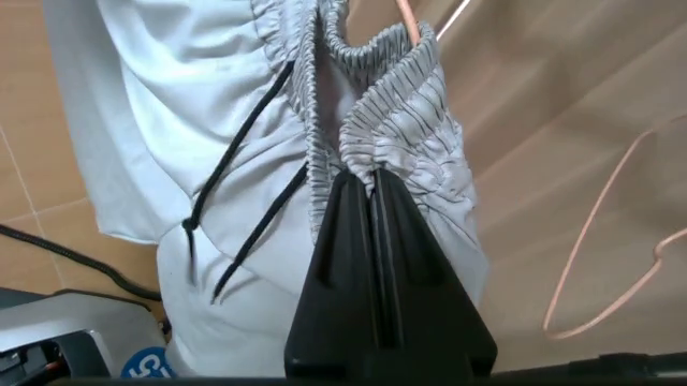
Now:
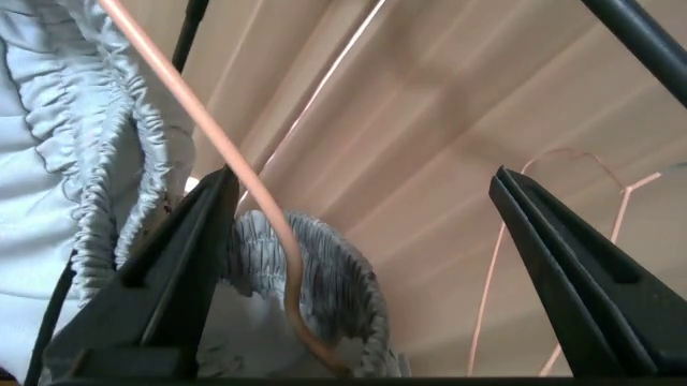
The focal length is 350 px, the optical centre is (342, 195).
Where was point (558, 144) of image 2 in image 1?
[681, 114]
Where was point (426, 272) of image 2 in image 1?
[515, 251]
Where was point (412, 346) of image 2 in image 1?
[494, 328]
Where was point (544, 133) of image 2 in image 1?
[664, 103]
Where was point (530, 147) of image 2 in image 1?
[645, 118]
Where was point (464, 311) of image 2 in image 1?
[553, 295]
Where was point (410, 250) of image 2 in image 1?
[499, 227]
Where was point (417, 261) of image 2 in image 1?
[505, 238]
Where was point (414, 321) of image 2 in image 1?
[498, 301]
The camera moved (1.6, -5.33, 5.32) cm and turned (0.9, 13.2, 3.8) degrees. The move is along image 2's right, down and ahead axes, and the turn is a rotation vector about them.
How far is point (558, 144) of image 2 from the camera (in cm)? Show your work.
Same point in image 1: (681, 114)
Lens distortion: small
Corrected for the turn = (681, 114) rotated by (-0.9, -13.2, -3.8) degrees = (546, 116)
Parallax in y = 116 - 144 = -28 px
Pixels from centre = 116 - 195 = -79 px
Depth = (focal length * move down - pixels from centre * move ahead) / parallax = (350 * (-5.33) - (-79) * 5.32) / (-28) = (-1865.5 - (-420.28)) / (-28) = -1445.22 / (-28) = 51.6 cm
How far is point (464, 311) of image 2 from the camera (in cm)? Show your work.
Same point in image 1: (553, 295)
Lens distortion: small
Corrected for the turn = (553, 295) rotated by (-0.9, -13.2, -3.8) degrees = (461, 280)
Parallax in y = 280 - 311 = -31 px
Pixels from centre = 280 - 195 = 85 px
Depth = (focal length * move down - pixels from centre * move ahead) / parallax = (350 * (-5.33) - 85 * 5.32) / (-31) = (-1865.5 - 452.2) / (-31) = -2317.7 / (-31) = 74.8 cm
